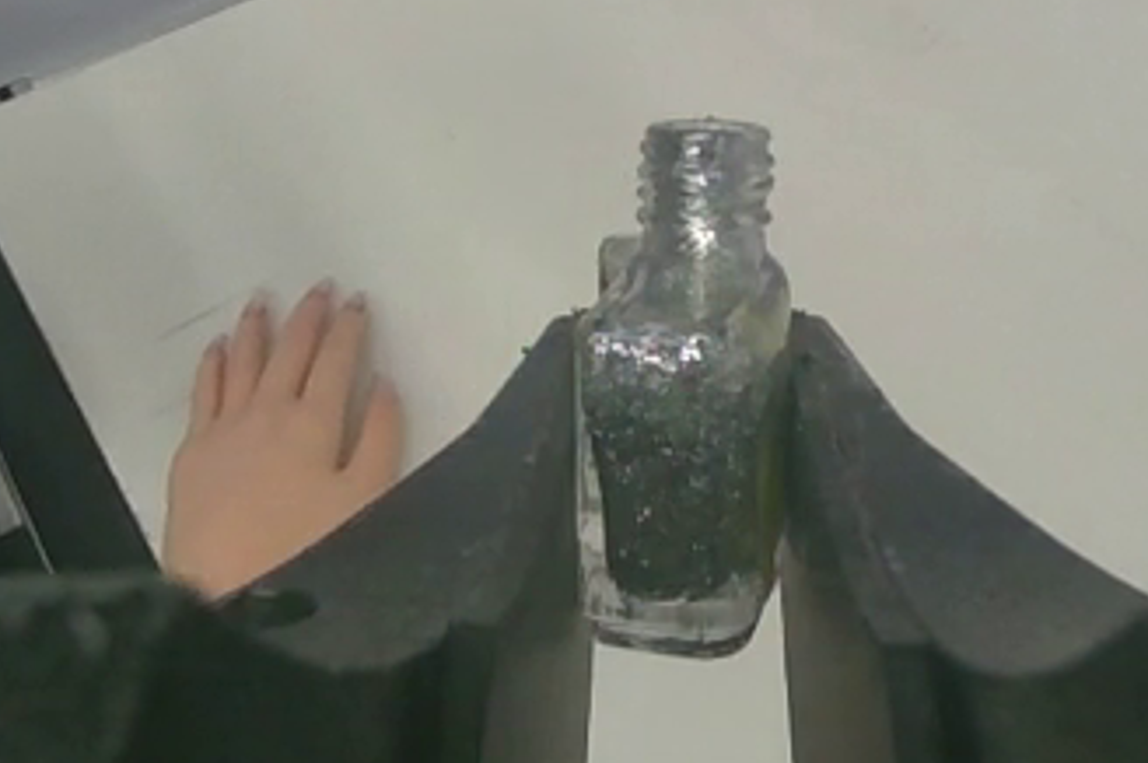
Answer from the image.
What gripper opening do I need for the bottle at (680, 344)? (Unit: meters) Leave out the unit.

0.019

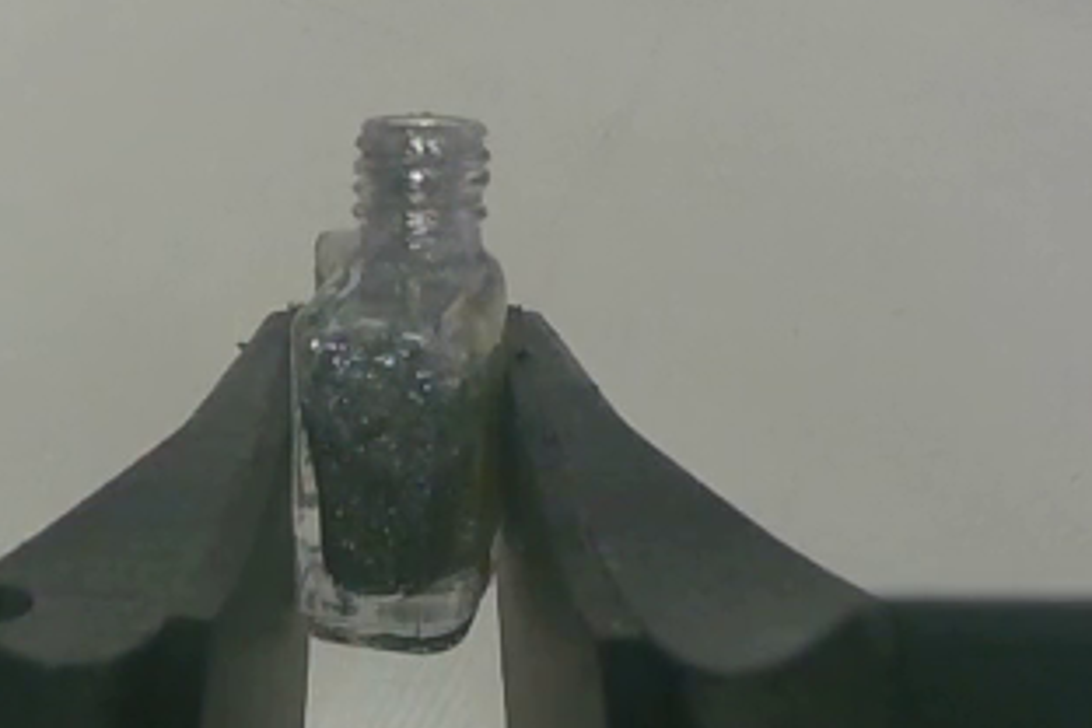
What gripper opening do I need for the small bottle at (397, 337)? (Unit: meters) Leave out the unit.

0.018

